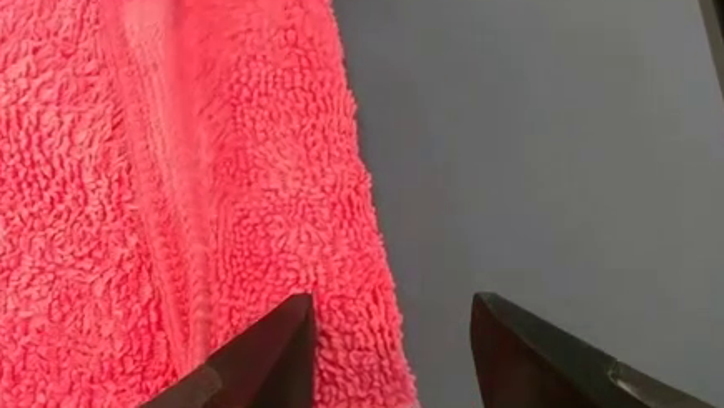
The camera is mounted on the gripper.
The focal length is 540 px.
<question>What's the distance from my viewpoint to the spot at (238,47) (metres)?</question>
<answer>The spot at (238,47) sits about 0.133 m away.</answer>
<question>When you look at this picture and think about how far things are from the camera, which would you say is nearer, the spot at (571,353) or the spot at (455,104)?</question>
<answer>The spot at (571,353), by the look of it.</answer>
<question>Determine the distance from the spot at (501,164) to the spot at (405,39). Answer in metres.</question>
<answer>0.049 m</answer>
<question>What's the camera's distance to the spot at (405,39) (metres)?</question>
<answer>Roughly 0.168 m from the viewpoint.</answer>
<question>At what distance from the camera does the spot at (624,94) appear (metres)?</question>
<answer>It's 0.177 m away.</answer>
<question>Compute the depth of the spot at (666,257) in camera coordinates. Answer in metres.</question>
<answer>I'd say 0.156 m.</answer>
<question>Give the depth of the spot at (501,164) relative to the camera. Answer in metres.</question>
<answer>Depth: 0.158 m.</answer>
